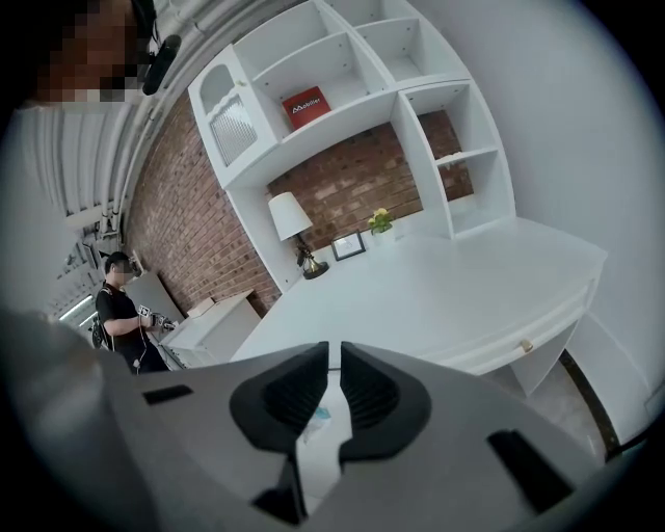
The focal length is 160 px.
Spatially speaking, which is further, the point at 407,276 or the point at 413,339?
the point at 407,276

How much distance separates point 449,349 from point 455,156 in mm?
521

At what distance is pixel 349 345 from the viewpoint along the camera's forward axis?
0.099m

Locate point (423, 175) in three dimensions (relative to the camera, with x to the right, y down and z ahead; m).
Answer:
(0.324, -0.325, 0.480)

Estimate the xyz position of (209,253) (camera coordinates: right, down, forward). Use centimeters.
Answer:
(-103.1, -9.7, 110.3)

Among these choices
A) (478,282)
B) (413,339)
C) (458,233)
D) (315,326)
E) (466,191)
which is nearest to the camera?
(413,339)

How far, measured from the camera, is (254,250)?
1.002 m

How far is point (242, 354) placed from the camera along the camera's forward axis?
14.96 inches

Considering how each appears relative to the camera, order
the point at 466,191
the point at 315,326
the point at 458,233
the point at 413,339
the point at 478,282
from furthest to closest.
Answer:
1. the point at 466,191
2. the point at 458,233
3. the point at 315,326
4. the point at 478,282
5. the point at 413,339

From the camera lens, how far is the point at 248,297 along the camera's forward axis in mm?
1196

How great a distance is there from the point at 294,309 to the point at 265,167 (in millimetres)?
559

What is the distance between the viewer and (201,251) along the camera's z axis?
112.0 cm

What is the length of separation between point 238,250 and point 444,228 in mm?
1210

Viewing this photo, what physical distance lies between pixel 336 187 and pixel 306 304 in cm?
58.2

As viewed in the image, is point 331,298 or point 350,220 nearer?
point 331,298

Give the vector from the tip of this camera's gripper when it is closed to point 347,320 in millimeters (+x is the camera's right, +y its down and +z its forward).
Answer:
(39, 79, 252)

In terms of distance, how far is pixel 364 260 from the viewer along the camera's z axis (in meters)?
0.647

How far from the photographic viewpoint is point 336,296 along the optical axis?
480 millimetres

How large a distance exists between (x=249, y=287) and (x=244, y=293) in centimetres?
6.5

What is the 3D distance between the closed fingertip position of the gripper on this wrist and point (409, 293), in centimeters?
30.2

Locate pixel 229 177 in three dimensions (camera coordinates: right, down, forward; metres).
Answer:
(-0.400, -0.335, 0.490)

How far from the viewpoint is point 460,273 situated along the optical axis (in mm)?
314

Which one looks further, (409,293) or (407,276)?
(407,276)

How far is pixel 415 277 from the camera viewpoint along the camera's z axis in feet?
1.272

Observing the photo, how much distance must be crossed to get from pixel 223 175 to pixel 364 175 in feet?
2.020

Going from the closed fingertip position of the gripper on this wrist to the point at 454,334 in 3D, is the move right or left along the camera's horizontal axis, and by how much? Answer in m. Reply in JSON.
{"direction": "right", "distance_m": 0.202}

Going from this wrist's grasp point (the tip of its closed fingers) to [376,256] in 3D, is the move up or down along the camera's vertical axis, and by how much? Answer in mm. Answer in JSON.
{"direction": "up", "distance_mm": 88}
